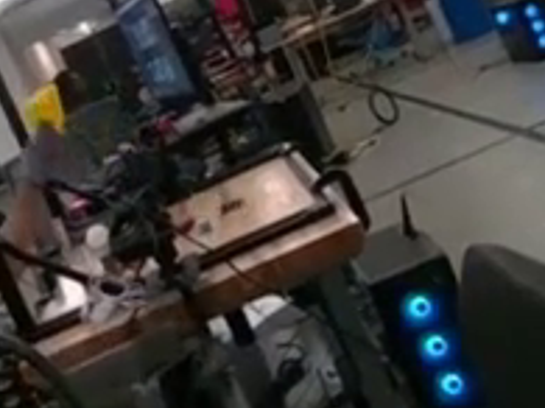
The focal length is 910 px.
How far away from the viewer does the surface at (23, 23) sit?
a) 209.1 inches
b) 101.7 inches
a) 209.1 inches
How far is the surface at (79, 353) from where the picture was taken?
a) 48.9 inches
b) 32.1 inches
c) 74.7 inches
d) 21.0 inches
c) 74.7 inches
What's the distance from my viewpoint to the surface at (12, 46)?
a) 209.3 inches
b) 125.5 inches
a) 209.3 inches
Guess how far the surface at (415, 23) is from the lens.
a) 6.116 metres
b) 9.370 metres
a) 6.116 metres
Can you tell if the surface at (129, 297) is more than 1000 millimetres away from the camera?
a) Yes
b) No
a) Yes
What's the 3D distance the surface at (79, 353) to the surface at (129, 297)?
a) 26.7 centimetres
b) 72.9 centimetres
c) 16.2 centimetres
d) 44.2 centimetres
c) 16.2 centimetres
